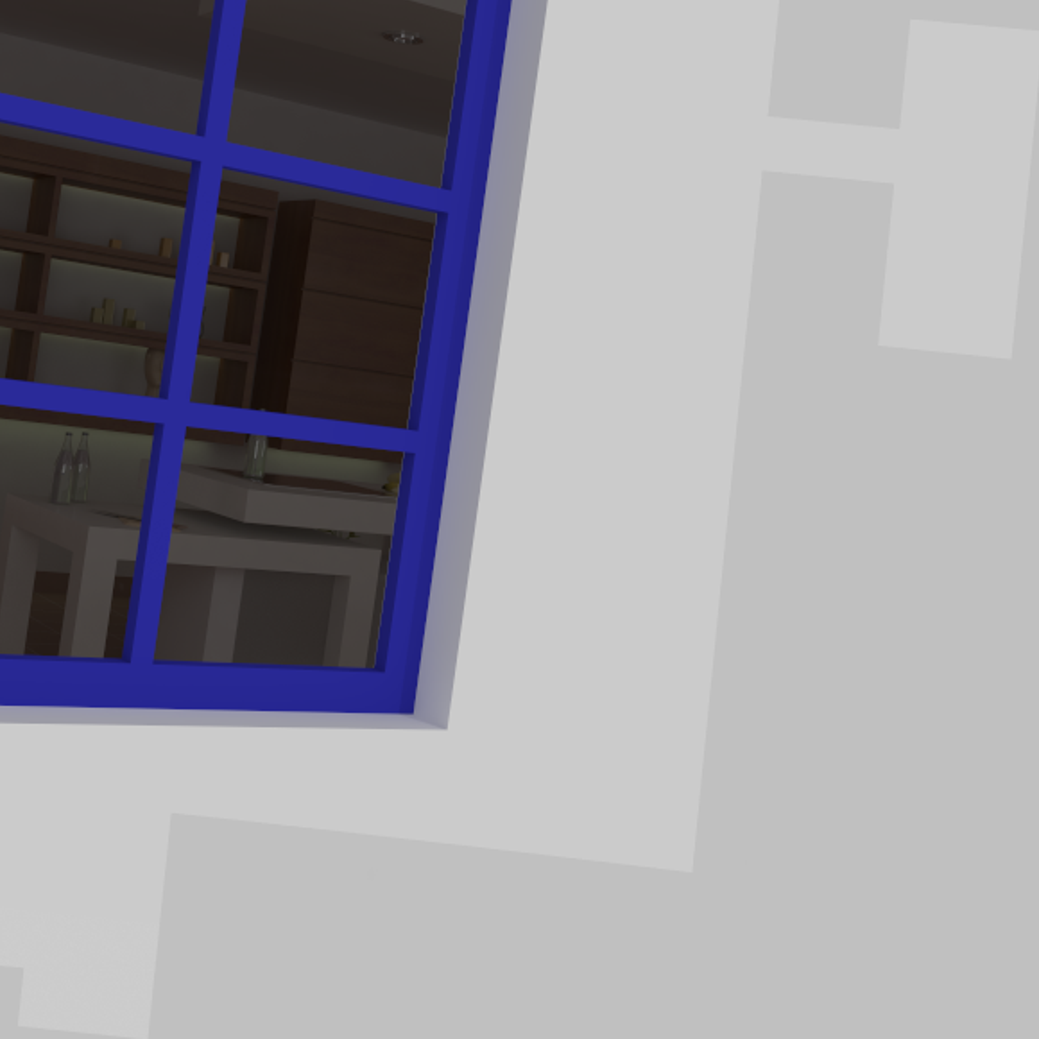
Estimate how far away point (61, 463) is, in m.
5.058
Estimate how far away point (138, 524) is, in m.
4.867
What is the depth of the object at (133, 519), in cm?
490.1
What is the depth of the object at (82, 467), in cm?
523.4
